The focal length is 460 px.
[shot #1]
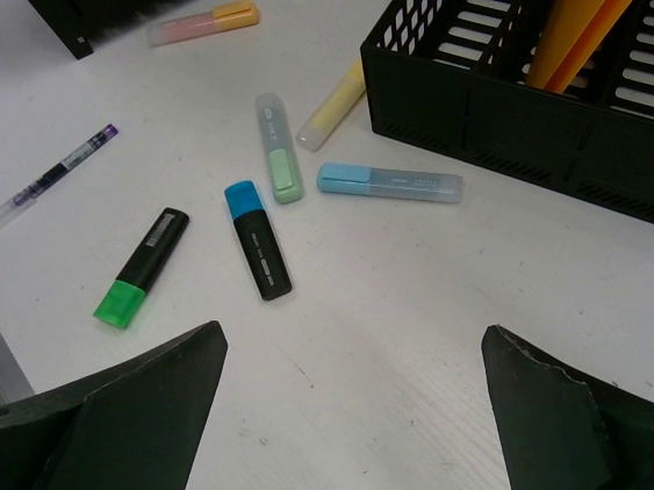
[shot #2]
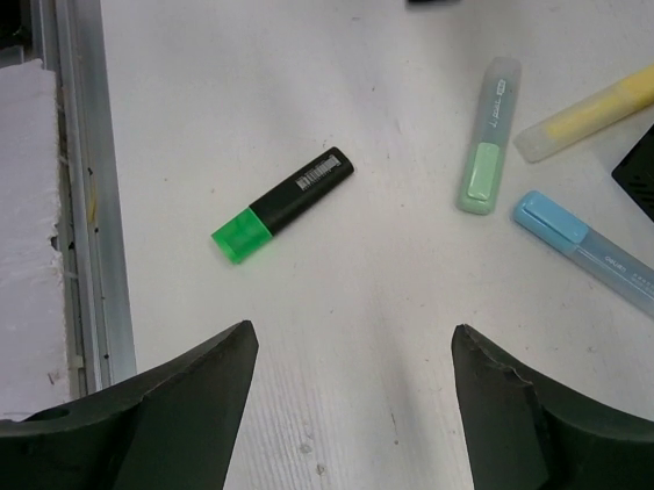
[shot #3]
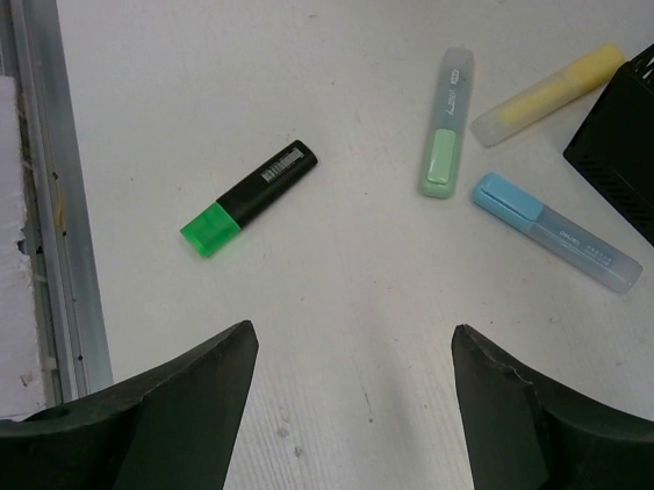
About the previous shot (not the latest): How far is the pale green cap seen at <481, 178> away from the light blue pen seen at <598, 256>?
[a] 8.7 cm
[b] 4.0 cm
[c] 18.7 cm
a
